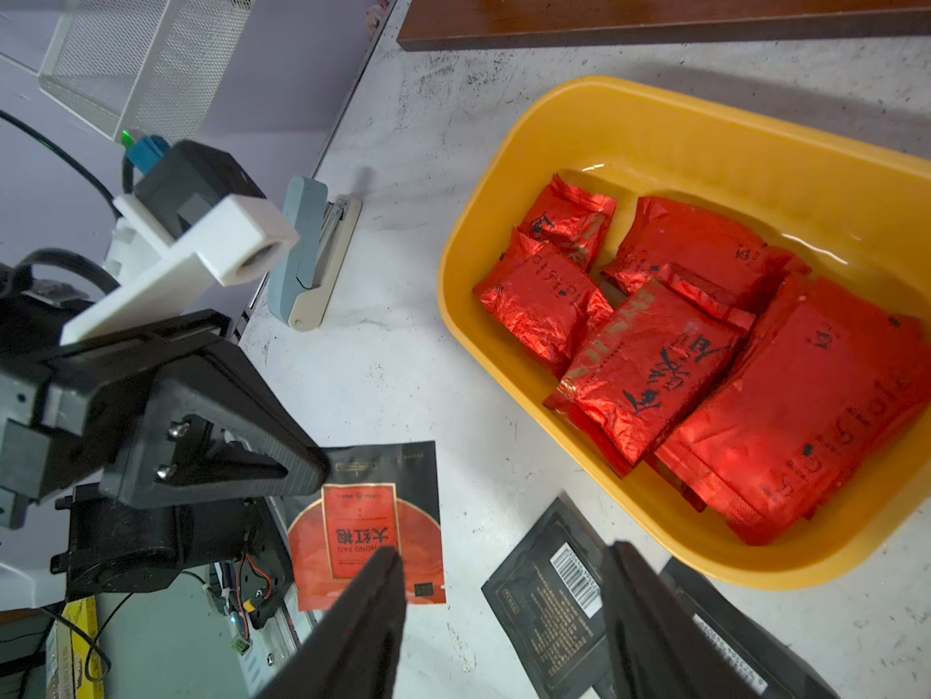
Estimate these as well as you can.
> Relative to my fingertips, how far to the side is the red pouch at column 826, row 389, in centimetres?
13.0 cm right
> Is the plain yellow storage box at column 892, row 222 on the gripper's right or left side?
right
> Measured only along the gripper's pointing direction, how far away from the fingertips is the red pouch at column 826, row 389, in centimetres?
7.1 cm
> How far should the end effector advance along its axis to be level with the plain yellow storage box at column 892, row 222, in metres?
0.104 m
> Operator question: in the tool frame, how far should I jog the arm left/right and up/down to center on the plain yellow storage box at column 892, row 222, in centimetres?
16.1 cm right; 5.7 cm up
